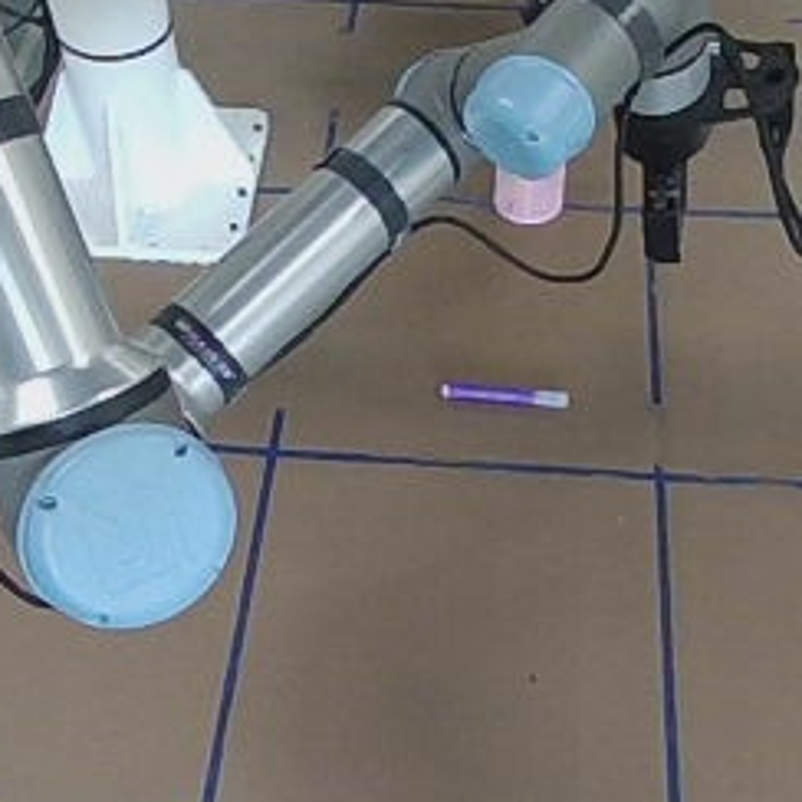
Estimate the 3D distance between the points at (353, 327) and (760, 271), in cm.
47.5
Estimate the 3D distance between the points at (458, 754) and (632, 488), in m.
0.339
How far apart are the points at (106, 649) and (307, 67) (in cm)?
88.9
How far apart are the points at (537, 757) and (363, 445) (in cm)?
38.1
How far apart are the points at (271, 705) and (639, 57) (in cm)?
62.9
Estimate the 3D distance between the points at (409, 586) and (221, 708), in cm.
20.9
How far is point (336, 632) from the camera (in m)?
1.135
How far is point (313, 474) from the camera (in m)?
1.237
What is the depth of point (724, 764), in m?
1.060
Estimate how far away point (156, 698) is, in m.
1.097
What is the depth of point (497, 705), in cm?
109.1
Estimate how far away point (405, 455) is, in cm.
125.3
